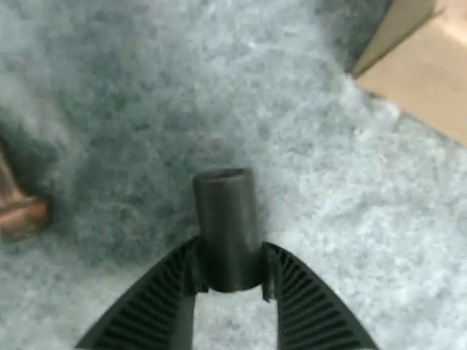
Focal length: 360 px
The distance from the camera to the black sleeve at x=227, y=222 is 0.10 m.
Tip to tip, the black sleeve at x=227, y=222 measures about 0.04 m.
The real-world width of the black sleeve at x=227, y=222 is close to 0.02 m.
